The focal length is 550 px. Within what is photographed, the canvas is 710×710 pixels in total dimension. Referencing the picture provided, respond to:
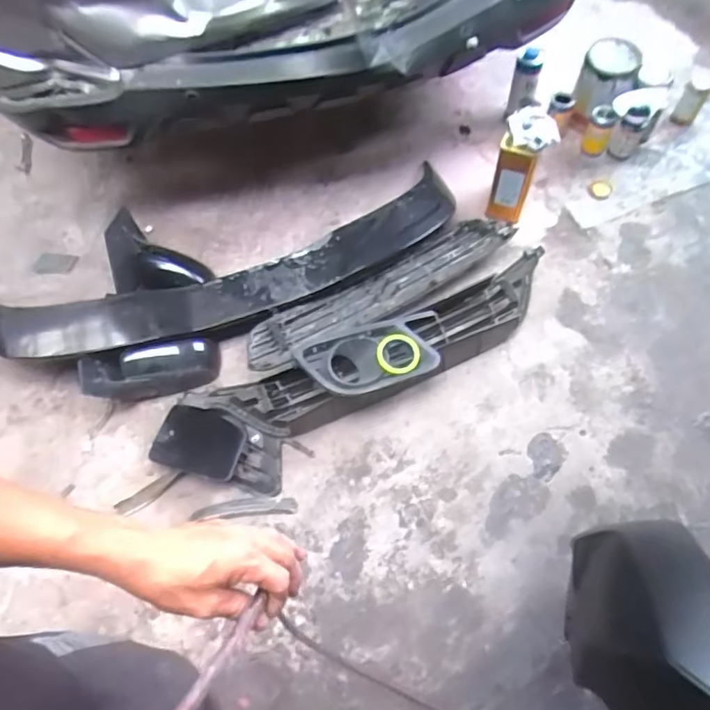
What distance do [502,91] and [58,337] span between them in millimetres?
1560

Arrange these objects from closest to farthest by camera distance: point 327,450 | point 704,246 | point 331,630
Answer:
point 331,630, point 327,450, point 704,246

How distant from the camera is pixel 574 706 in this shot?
108.0cm

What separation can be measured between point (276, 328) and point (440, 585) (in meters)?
0.686

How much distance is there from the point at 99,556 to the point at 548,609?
1029 mm

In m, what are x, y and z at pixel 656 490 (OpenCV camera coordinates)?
(0.693, 0.311, 1.260)

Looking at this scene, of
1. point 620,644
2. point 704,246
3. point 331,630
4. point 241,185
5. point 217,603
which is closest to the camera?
point 217,603

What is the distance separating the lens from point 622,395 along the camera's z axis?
1.353 meters

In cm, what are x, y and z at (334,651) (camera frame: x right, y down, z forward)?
(-4.3, 61.5, 113.6)

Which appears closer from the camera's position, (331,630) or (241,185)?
(331,630)

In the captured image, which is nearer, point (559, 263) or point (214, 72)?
point (214, 72)

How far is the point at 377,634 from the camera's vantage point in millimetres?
1142

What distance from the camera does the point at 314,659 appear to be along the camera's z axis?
3.714 ft

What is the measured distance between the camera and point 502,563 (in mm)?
1182

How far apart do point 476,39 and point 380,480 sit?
42.24 inches

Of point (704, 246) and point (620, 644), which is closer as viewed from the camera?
point (620, 644)

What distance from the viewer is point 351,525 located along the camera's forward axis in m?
1.227

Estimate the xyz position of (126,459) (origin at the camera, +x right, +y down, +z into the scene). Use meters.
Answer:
(-0.540, 0.247, 1.293)

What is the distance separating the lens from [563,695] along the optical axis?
1.089 metres

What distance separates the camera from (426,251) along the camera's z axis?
1.449m

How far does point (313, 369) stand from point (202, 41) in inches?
28.96

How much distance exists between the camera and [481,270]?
1458mm

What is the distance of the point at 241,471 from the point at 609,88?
1466mm
